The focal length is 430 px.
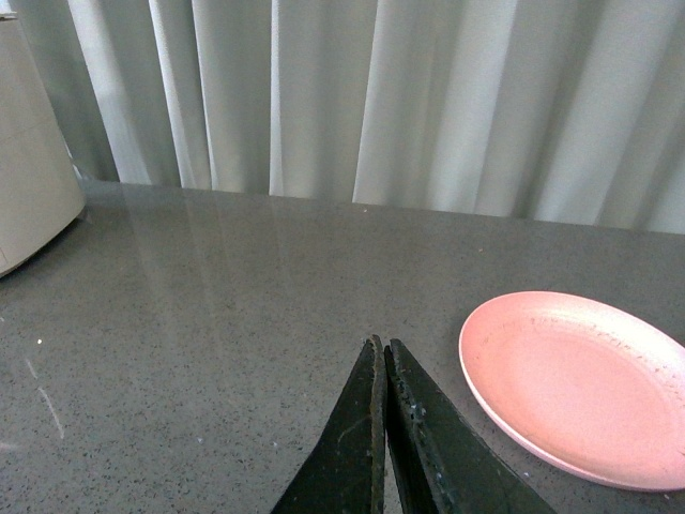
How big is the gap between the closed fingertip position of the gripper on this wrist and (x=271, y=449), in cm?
28.0

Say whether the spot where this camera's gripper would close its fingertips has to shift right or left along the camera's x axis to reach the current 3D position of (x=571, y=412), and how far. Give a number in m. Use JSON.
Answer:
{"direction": "right", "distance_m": 0.192}

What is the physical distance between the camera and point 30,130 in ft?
1.799

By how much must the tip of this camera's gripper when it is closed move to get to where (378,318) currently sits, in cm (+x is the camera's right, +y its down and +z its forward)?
(3.3, 4.1, 38.4)

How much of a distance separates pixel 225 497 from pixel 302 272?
0.306 m

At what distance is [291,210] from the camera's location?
0.738m

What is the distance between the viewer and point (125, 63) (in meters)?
0.682

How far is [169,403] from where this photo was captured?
1.253ft

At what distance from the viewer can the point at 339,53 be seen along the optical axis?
0.632m

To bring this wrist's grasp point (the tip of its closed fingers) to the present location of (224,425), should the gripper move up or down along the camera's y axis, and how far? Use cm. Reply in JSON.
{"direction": "down", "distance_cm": 11.7}

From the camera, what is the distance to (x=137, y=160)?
78.8 cm

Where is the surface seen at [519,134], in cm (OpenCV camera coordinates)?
(26.7, -19.3, 63.8)

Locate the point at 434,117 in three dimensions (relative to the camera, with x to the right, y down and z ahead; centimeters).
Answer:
(14.3, -22.7, 66.2)

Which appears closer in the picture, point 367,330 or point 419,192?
point 367,330

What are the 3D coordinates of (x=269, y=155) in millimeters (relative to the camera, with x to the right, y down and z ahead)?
(-129, -191, 758)

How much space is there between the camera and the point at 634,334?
443 mm

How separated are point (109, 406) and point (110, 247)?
1.029ft

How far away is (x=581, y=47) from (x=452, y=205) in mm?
282

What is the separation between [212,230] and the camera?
669mm

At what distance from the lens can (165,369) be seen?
1.366ft

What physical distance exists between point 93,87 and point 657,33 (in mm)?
843

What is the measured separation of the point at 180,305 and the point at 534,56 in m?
0.567

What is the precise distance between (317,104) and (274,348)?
1.324 feet

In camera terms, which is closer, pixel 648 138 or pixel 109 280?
pixel 109 280

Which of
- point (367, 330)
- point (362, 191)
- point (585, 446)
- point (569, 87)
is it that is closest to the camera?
point (585, 446)

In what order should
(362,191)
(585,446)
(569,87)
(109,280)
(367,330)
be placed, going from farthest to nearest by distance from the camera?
1. (362,191)
2. (569,87)
3. (109,280)
4. (367,330)
5. (585,446)

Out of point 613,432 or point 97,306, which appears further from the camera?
point 97,306
